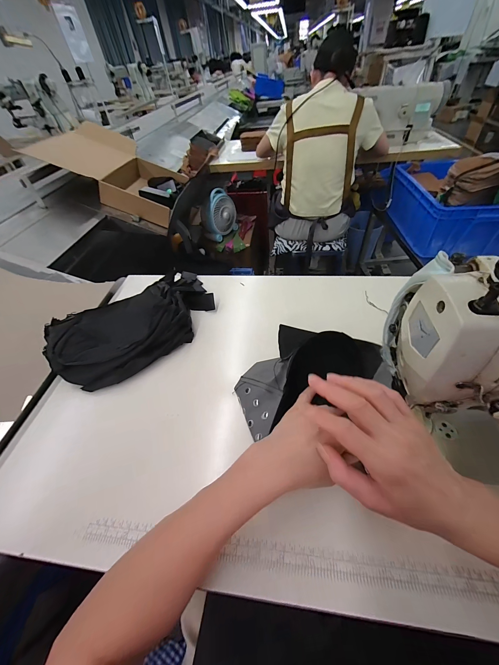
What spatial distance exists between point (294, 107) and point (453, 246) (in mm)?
884

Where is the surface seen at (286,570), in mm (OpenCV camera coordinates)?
(38, 247, 261)

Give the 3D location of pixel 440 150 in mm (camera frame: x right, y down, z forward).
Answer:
(1014, -967, 1339)

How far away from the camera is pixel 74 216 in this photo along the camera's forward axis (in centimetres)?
95.6

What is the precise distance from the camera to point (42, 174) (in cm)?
84.8

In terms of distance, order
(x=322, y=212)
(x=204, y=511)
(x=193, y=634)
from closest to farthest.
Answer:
(x=204, y=511), (x=193, y=634), (x=322, y=212)

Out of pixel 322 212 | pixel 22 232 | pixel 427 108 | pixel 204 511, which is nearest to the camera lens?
pixel 204 511

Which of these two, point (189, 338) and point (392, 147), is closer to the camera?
point (189, 338)

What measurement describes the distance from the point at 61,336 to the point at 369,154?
1.484m

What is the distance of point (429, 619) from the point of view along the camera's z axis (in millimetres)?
233

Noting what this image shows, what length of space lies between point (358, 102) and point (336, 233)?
49.4 cm

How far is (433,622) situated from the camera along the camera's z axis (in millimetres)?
231

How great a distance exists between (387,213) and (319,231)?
0.496 metres

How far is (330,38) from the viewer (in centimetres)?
103.1

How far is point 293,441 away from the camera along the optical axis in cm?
25.6

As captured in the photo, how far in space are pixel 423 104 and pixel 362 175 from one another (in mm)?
384

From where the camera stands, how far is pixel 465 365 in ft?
0.658

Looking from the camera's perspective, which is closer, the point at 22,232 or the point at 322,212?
the point at 22,232

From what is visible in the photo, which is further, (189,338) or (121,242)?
(121,242)

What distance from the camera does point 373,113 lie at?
1.044 metres

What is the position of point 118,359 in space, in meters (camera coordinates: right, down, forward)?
(-0.223, 0.047, 0.429)

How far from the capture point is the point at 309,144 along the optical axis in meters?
1.050

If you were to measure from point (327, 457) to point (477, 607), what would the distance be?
0.633 ft
